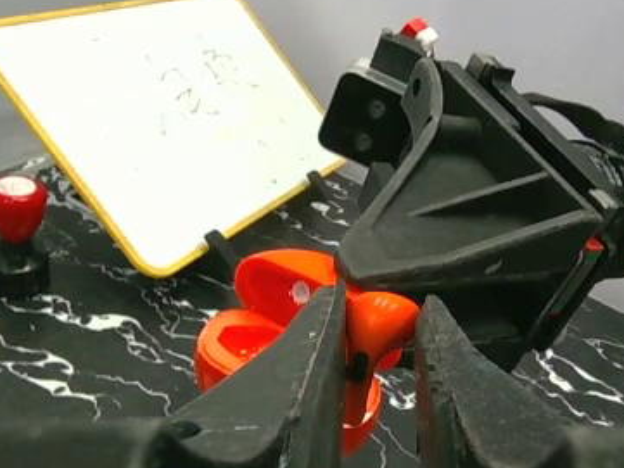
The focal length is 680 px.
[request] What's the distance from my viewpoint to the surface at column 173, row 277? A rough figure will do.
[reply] 52 cm
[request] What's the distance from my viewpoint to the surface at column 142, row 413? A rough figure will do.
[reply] 41 cm
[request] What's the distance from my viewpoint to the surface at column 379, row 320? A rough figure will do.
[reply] 14 cm
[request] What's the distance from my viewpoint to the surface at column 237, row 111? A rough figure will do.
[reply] 61 cm
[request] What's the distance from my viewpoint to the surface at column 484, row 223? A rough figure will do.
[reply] 20 cm
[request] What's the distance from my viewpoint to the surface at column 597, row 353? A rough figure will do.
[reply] 55 cm
